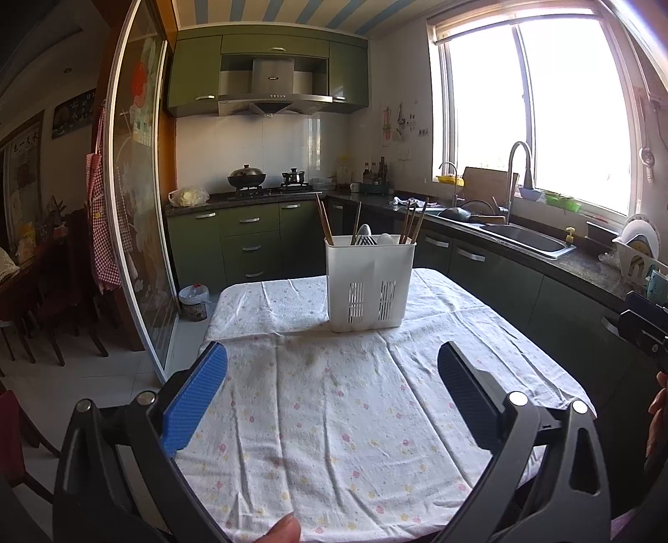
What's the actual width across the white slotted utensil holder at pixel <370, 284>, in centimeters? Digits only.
13.6
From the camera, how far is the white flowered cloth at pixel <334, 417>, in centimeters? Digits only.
27.5
